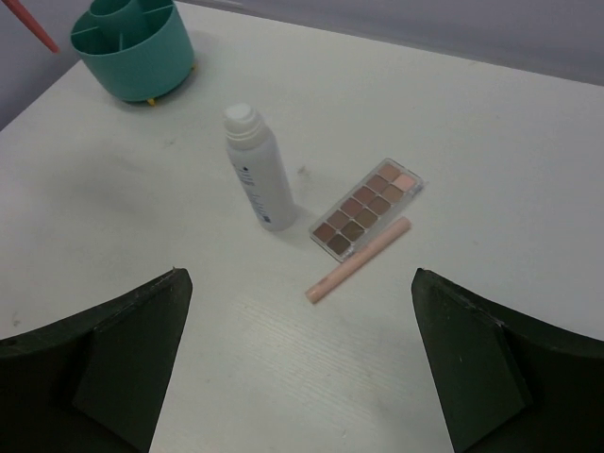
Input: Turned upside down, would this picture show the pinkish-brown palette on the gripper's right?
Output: no
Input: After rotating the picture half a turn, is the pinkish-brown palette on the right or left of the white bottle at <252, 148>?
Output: left
